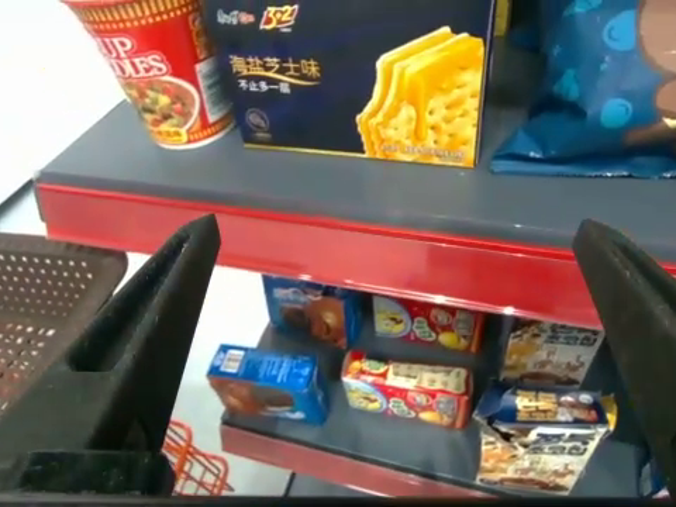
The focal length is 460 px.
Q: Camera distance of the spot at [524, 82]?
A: Approximately 35cm
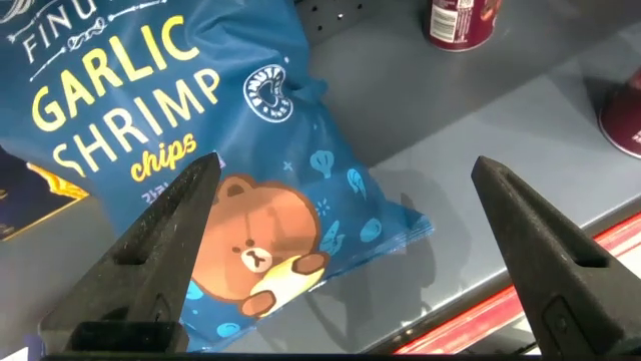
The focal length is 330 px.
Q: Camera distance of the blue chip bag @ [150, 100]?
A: Approximately 15cm
